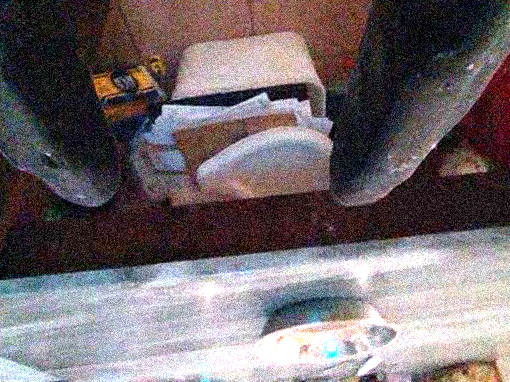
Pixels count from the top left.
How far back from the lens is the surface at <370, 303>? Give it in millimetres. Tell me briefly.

Estimated at 375 millimeters.

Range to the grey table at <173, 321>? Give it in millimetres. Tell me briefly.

Its depth is about 380 millimeters.

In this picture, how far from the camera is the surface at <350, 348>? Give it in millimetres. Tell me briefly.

416 millimeters or so.

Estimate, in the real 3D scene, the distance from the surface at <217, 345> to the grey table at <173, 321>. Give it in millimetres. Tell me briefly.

Looks like 103 millimeters.

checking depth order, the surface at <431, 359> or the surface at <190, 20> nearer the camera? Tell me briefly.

The surface at <431, 359>, by the look of it.

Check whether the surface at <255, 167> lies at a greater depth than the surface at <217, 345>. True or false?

true

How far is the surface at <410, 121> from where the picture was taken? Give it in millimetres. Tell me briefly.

Estimated at 64 millimeters.

